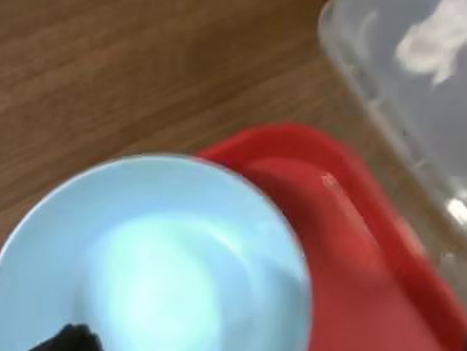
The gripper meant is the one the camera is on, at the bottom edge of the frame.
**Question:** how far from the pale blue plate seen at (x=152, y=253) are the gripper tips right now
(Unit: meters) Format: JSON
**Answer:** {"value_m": 0.121}

